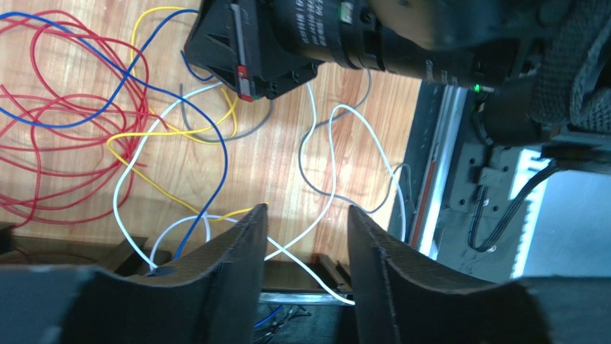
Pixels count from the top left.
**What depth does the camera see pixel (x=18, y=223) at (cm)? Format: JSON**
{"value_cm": 22.8}

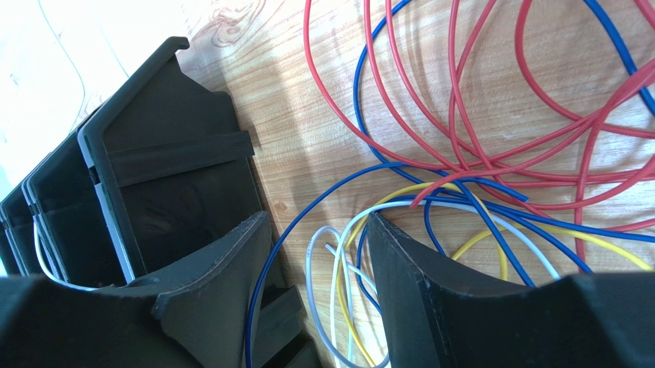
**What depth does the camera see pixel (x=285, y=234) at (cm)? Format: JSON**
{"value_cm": 17.3}

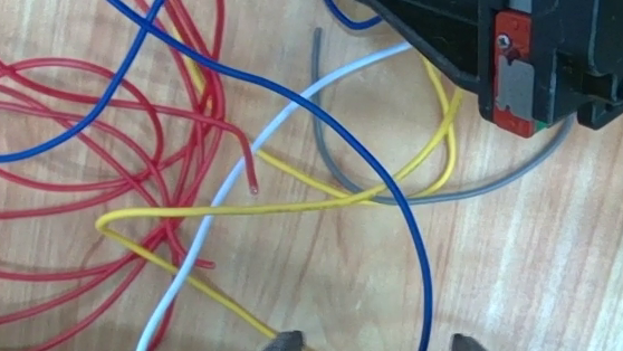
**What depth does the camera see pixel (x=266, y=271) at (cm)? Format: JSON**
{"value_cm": 20.8}

